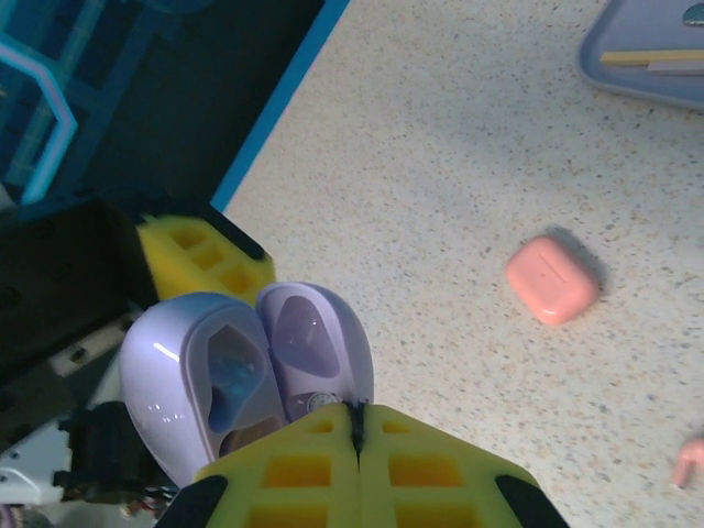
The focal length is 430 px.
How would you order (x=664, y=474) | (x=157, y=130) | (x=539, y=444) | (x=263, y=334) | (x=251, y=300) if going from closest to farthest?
1. (x=263, y=334)
2. (x=251, y=300)
3. (x=664, y=474)
4. (x=539, y=444)
5. (x=157, y=130)

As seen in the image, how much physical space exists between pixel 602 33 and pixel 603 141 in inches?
3.49

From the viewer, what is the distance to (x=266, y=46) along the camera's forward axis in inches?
24.57

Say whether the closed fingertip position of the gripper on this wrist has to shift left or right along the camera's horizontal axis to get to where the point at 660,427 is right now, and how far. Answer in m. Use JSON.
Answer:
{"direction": "right", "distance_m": 0.171}

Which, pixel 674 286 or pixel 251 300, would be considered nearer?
pixel 251 300

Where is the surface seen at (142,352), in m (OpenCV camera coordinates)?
(-0.042, 0.017, 0.085)

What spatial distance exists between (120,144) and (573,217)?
1.869 feet

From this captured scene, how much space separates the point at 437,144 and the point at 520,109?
7.9 centimetres

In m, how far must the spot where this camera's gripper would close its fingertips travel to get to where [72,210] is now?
0.112

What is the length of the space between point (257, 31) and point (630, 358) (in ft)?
1.989

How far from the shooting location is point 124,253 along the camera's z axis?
14.4cm

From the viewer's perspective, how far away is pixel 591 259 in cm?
28.8

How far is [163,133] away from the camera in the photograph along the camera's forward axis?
608 mm

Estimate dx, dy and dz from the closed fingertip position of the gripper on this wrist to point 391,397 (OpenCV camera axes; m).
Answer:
(0.030, 0.073, 0.267)

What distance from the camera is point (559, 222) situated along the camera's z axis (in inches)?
12.17

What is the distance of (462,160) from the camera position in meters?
0.381

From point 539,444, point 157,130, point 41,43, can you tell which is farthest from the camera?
point 157,130

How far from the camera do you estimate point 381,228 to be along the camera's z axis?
421mm

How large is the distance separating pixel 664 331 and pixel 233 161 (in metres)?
0.609

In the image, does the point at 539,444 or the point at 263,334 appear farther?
the point at 539,444

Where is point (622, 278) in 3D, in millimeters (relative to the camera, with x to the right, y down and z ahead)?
(172, 7, 273)

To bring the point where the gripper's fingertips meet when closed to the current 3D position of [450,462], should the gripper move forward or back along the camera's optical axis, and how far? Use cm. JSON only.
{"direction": "back", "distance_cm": 2.5}

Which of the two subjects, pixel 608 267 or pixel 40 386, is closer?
pixel 40 386

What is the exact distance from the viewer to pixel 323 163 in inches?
20.11

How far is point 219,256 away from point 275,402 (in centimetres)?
5.8

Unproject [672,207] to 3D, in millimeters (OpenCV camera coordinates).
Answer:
(199, -38, 266)

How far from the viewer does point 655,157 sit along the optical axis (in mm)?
280
